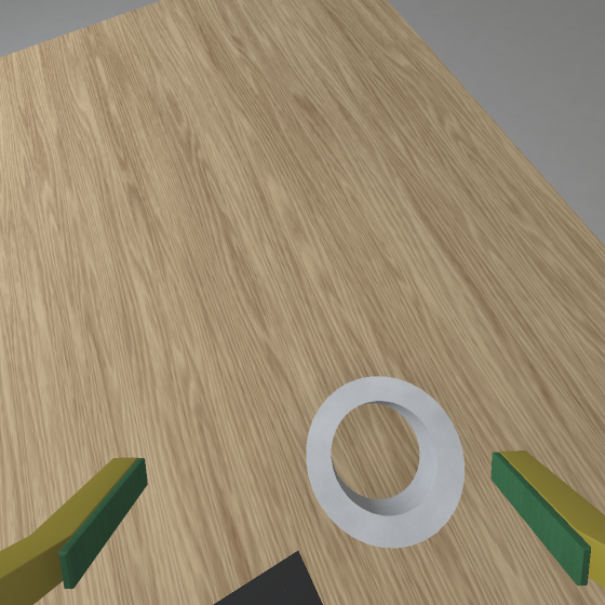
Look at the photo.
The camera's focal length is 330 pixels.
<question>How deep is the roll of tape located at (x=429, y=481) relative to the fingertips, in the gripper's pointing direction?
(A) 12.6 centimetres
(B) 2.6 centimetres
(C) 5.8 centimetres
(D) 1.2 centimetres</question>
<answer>(A)</answer>
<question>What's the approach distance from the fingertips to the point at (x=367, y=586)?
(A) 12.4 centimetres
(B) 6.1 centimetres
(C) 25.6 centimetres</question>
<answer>(A)</answer>
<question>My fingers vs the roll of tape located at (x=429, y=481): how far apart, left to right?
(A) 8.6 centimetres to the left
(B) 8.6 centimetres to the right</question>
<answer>(B)</answer>
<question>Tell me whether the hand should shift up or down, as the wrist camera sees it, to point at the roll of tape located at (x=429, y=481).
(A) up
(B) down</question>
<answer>(B)</answer>
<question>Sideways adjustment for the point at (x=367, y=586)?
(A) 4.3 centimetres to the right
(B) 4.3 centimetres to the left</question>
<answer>(A)</answer>
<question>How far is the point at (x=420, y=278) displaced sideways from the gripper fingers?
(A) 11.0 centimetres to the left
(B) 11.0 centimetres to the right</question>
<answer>(B)</answer>
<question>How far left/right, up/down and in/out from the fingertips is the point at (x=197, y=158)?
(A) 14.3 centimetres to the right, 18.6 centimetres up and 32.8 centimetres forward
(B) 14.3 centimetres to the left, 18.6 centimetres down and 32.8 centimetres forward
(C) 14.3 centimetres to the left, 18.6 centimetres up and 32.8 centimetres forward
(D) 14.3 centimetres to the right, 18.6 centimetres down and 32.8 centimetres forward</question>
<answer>(C)</answer>
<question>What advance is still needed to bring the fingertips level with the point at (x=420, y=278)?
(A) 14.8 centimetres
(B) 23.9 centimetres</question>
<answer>(B)</answer>
